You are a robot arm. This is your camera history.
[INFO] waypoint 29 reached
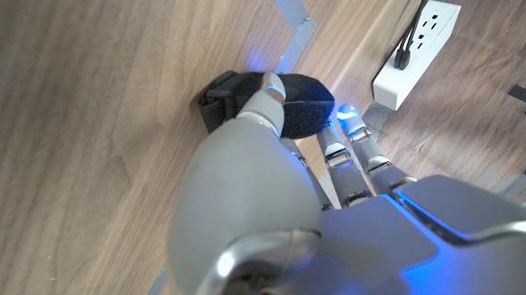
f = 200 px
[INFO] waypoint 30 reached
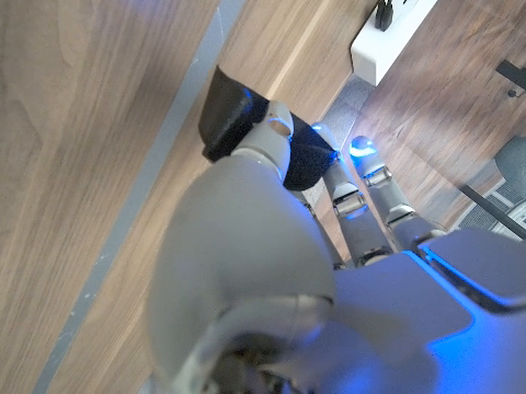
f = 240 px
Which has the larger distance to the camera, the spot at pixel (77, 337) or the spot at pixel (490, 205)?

The spot at pixel (490, 205).

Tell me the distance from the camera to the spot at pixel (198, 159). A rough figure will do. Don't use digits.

Twenty-five centimetres.

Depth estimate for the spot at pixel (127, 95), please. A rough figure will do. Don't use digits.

Seventeen centimetres.

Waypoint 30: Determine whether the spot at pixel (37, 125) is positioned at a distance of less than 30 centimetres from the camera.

Yes.

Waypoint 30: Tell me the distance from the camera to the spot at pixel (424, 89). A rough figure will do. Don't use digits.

Forty-one centimetres.

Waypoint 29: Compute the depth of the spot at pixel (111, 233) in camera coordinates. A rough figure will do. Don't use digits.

Fifteen centimetres.

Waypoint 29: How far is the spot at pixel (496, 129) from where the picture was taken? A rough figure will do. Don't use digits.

Thirty-three centimetres.

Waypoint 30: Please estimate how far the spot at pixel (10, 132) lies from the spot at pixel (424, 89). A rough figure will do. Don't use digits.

Fifty-one centimetres.

